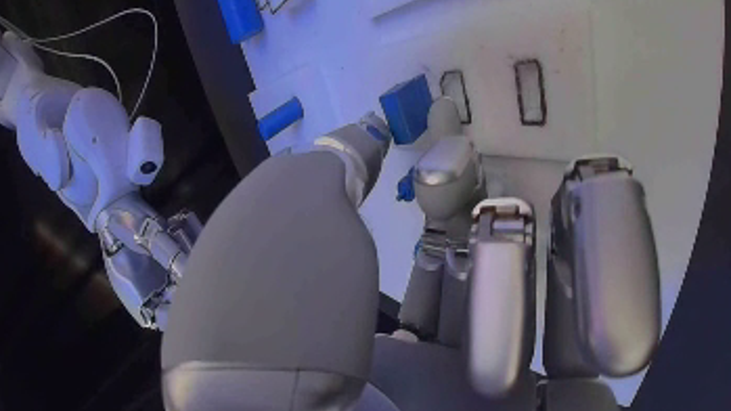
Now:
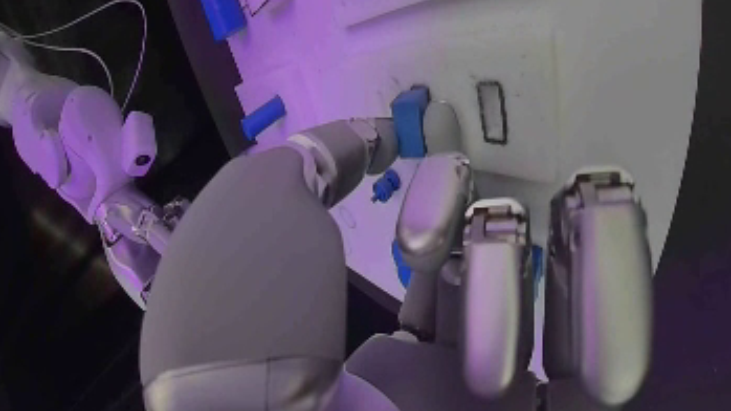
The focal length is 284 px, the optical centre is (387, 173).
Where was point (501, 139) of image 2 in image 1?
[539, 120]
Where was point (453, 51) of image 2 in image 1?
[490, 32]
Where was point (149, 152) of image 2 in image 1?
[156, 159]
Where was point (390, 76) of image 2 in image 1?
[421, 65]
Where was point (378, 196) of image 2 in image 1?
[402, 195]
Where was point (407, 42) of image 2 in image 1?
[440, 28]
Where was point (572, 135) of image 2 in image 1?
[609, 112]
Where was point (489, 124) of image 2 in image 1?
[526, 106]
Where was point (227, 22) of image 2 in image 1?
[244, 23]
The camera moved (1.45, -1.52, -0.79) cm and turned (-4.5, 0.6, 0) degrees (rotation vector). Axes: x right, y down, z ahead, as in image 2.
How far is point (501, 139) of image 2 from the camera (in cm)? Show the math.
In image 1: (539, 120)
Lens distortion: too large to triangulate
Estimated depth ~ 12.0 cm
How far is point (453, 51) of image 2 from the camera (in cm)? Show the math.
In image 1: (490, 32)
Lens distortion: too large to triangulate
Estimated depth ~ 11.6 cm
